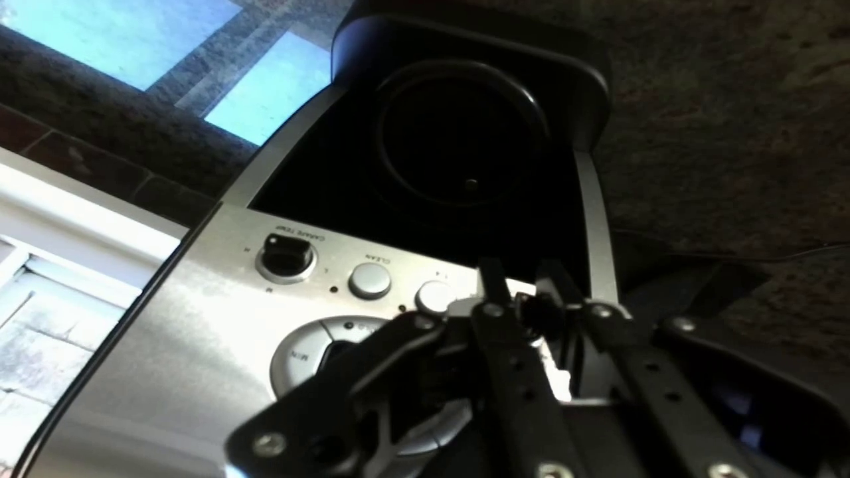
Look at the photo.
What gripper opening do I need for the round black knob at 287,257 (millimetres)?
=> 19 millimetres, roughly.
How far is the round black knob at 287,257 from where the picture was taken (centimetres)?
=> The round black knob at 287,257 sits about 16.5 centimetres away.
